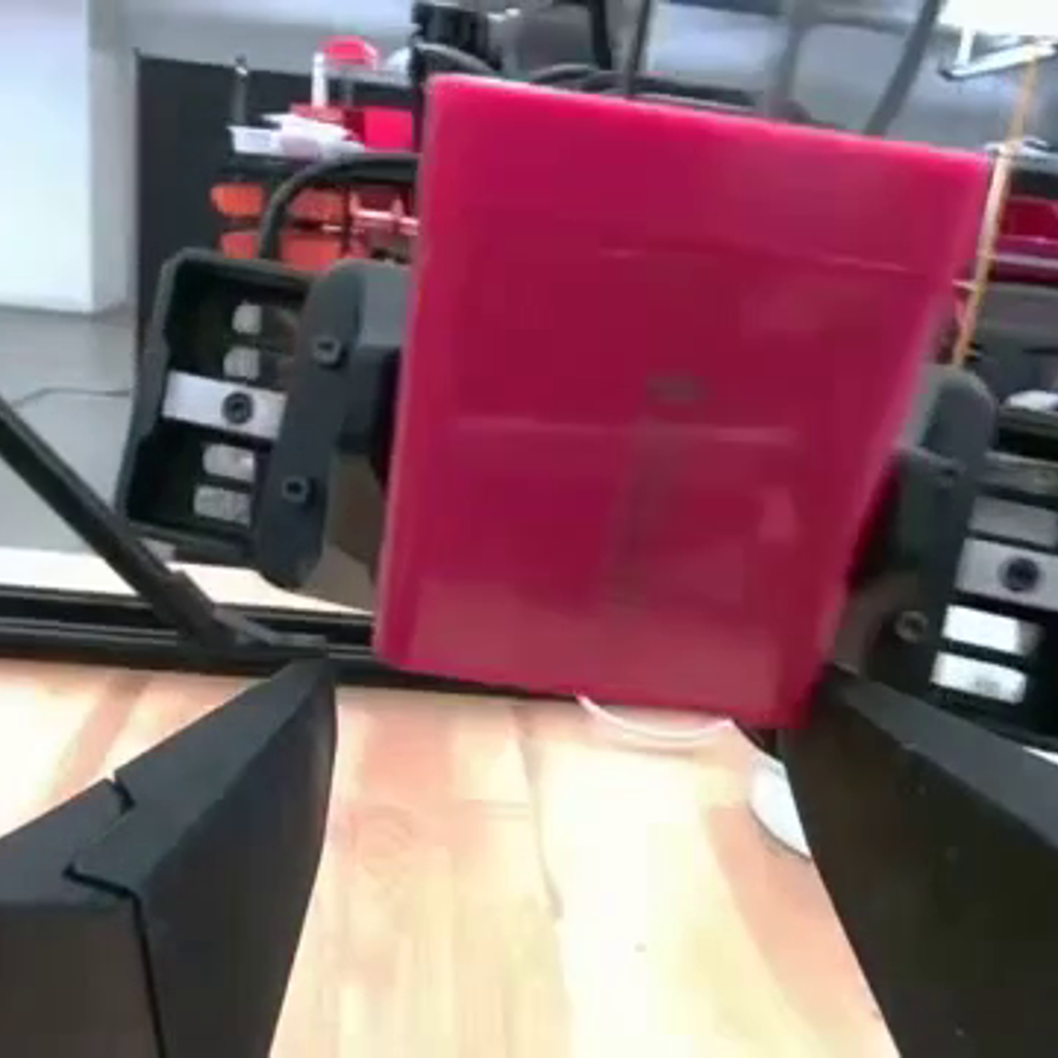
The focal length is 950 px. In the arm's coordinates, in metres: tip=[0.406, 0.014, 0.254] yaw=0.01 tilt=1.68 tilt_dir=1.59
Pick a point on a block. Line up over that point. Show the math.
Block: pixel (680, 398)
Where the gripper would land: below the picture
Gap right in the picture: about 0.006 m
Gap up in the picture: about -0.018 m (measured in the arm's xy plane; from this camera angle, the point appears above the landing spot)
Picture right, in the arm's axes = (cos(yaw), sin(yaw)) = (cos(0.01), sin(0.01)) = (1.000, 0.010)
Picture up, in the arm's axes = (-sin(yaw), cos(yaw)) = (-0.010, 1.000)
Move = gap right * picture right + gap up * picture up = 0.006 * (1.000, 0.010) + (-0.018) * (-0.010, 1.000) = (0.006, -0.018) m
New position = tip + move = (0.406, 0.014) + (0.006, -0.018) = (0.412, -0.004) m
Distance to move = sqrt(0.006^2 + (-0.018)^2) = 0.019 m
Lined up to begin with (within 0.02 m)? 0.019 < 0.02, so yes
